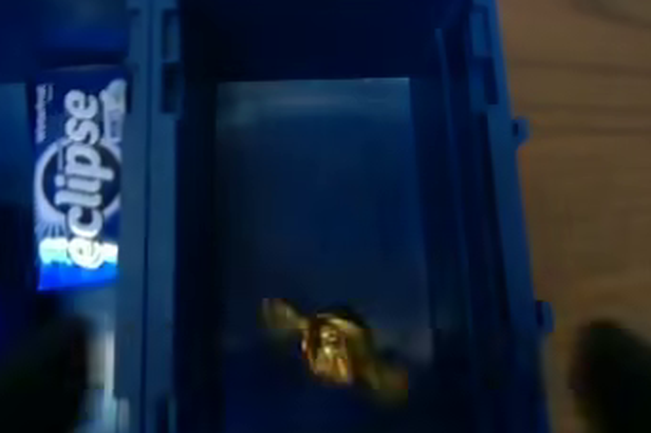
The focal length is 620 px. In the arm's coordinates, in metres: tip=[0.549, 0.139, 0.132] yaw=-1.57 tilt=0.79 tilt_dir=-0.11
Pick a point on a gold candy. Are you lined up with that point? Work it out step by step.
Gold candy: pixel (336, 346)
Going straight down, the gripper lands at: (306, 315)
Error right in the image ≈ 0.011 m
Error up in the image ≈ -0.011 m
Image right, in the arm's axes = (cos(yaw), sin(yaw)) = (cos(-1.57), sin(-1.57)) = (0.001, -1.000)
Image up, in the arm's axes = (-sin(yaw), cos(yaw)) = (1.000, 0.001)
Move = error right × image right + error up × image up = 0.011 × (0.001, -1.000) + (-0.011) × (1.000, 0.001) = (-0.011, -0.011) m
Target = tip + move = (0.549, 0.139) + (-0.011, -0.011) = (0.538, 0.128) m
Distance to move = √((-0.011)² + (-0.011)²) = 0.016 m
Lined up (within 0.02 m)? 0.016 < 0.02, so yes
